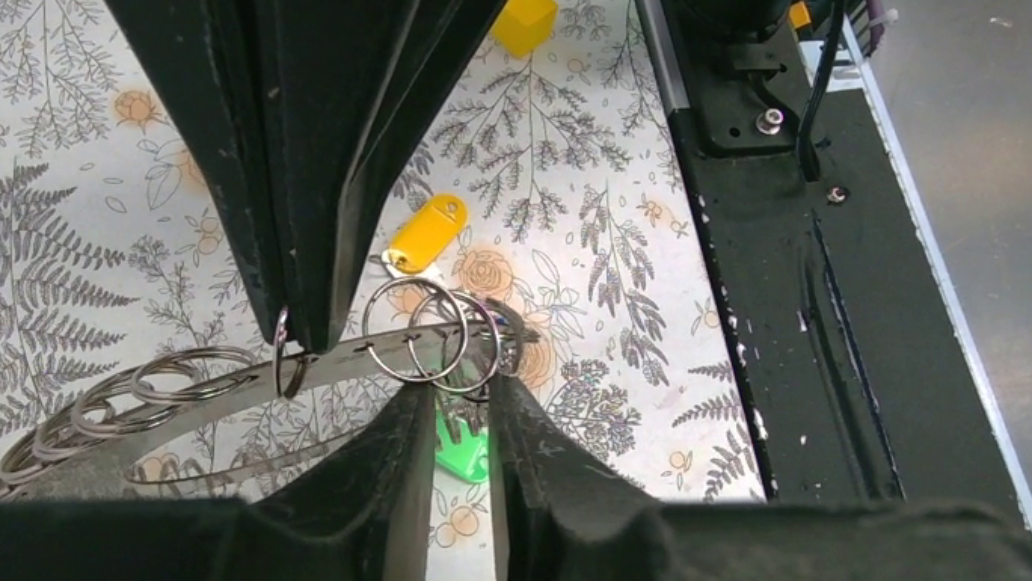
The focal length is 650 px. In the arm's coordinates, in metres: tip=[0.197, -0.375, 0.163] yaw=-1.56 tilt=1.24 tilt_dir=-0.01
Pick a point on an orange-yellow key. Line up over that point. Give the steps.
Orange-yellow key: pixel (435, 225)
Where the gripper would land: (441, 471)
Gap right in the picture ≈ -0.007 m
Gap up in the picture ≈ 0.118 m
Picture right, in the arm's axes = (cos(yaw), sin(yaw)) = (cos(-1.56), sin(-1.56)) = (0.011, -1.000)
Picture up, in the arm's axes = (-sin(yaw), cos(yaw)) = (1.000, 0.011)
Move = gap right × picture right + gap up × picture up = -0.007 × (0.011, -1.000) + 0.118 × (1.000, 0.011) = (0.118, 0.008) m
Target = tip + move = (0.197, -0.375) + (0.118, 0.008) = (0.315, -0.367) m
Length of the move = √(0.118² + 0.008²) = 0.118 m
Lined up before moving (within 0.02 m)? 0.118 ≥ 0.02, so no
